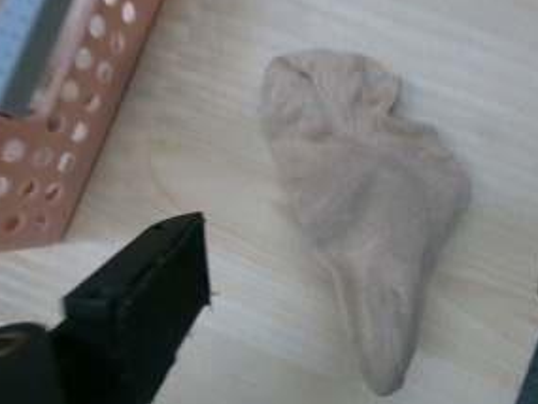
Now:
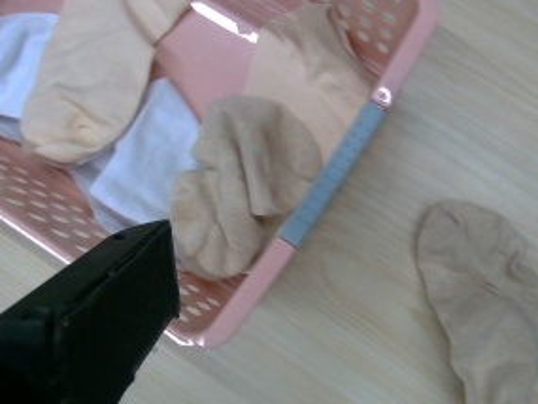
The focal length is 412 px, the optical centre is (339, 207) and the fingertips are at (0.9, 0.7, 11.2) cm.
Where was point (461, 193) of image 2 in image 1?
[315, 42]
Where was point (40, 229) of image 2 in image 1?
out of view
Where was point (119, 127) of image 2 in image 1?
out of view
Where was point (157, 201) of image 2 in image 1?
out of view
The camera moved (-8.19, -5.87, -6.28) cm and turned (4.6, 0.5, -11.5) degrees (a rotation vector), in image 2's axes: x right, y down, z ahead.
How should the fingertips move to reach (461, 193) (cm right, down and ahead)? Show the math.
Same point in image 1: (315, 42)
Lens distortion: small
Without the rotation = (315, 42) rotated by (-4.6, -0.5, 11.5) degrees = (341, 77)
Shift in x = 341 - 461 = -120 px
Pixels from centre = 341 - 339 = 2 px
Depth = (focal length · move right - pixels from centre · move ahead) / shift = (412 · (-8.19) - 2 · (-6.28)) / (-120) = (-3374.28 - (-12.56)) / (-120) = -3361.72 / (-120) = 28.0 cm
Right of the camera = (x - centre x) · depth / focal length = (461 - 339) · 28.0 / 412 = 8.3 cm
Down from the camera = (y - centre y) · depth / focal length = (193 - 207) · 28.0 / 412 = -1.0 cm
From the fingertips = (right, down, depth) - fingertips = (8.3, -1.0, 28.0) - (0.9, 0.7, 11.2) = (7.4, -1.7, 16.8) cm
Between the fingers? no
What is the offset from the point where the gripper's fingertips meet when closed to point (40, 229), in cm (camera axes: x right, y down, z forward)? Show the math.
Same point in image 1: out of view, so can't triangulate
Depth by eye ≈ 19.8 cm
Right of the camera = (x - centre x) · depth / focal length = (40 - 339) · 19.8 / 412 = -14.4 cm
Down from the camera = (y - centre y) · depth / focal length = (229 - 207) · 19.8 / 412 = 1.1 cm
From the fingertips = (right, down, depth) - fingertips = (-14.4, 1.1, 19.8) - (0.9, 0.7, 11.2) = (-15.3, 0.4, 8.6) cm
Between the fingers? no
